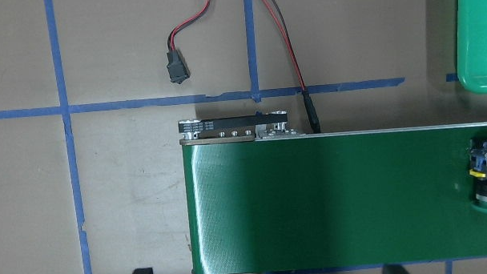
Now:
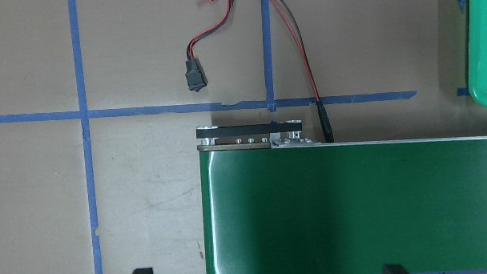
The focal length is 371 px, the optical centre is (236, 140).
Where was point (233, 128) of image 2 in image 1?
[216, 121]
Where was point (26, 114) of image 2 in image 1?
[6, 110]
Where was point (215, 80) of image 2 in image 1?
[197, 71]
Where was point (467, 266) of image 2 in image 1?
[454, 254]
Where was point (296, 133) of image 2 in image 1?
[281, 124]
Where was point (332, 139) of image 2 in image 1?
[318, 129]
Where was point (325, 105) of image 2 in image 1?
[311, 94]
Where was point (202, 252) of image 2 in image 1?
[189, 245]
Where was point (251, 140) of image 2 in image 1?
[234, 133]
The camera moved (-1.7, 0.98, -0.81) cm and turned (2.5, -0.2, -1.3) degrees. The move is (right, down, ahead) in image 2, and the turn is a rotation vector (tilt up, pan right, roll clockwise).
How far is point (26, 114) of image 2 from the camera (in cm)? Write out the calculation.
Same point in image 1: (6, 110)
Lens distortion: small
Corrected for the turn = (6, 110) rotated by (-2.5, 0.2, 1.3) degrees = (9, 121)
Disparity in x = 9 − 26 = -17 px
Pixels from centre = 9 − 236 = -227 px
Depth = (focal length × move right − pixels from centre × move ahead) / disparity = (371 × (-1.7) − (-227) × (-0.81)) / (-17) = (-630.7 − 183.87) / (-17) = -814.57 / (-17) = 47.9 cm
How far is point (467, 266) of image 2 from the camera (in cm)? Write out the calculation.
Same point in image 1: (454, 254)
Lens distortion: small
Corrected for the turn = (454, 254) rotated by (-2.5, 0.2, 1.3) degrees = (456, 277)
Disparity in x = 456 − 467 = -11 px
Pixels from centre = 456 − 236 = 220 px
Depth = (focal length × move right − pixels from centre × move ahead) / disparity = (371 × (-1.7) − 220 × (-0.81)) / (-11) = (-630.7 − (-178.2)) / (-11) = -452.5 / (-11) = 41.1 cm
